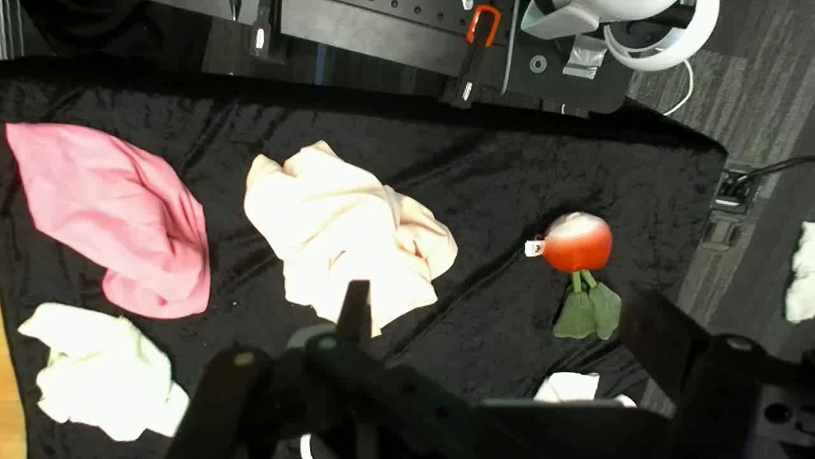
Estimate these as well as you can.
Teleop here, how wide is the pink cloth near (121, 224) so I can set the jaws? Tell me briefly.
About 13.5 cm.
Give me the range from the camera to the pale greenish-white cloth near (105, 373). Tell me briefly.
61.4 cm from the camera.
Estimate depth: the crumpled peach cloth near (337, 230). Answer in a sentence.
It's about 53.7 cm away.
Work out how far the pink cloth near (121, 224) is from the camera's viewpoint. Answer in a sentence.
It's roughly 51.9 cm from the lens.
